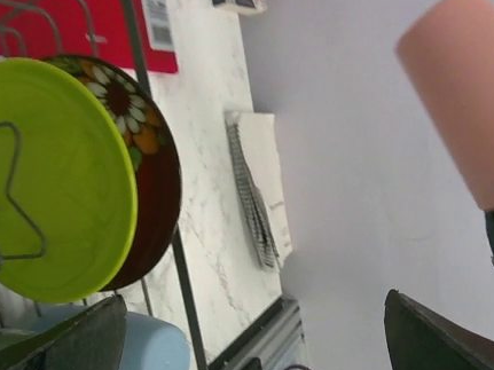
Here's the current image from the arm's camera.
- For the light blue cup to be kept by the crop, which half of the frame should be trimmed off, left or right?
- Right.
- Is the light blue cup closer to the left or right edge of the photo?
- Left.
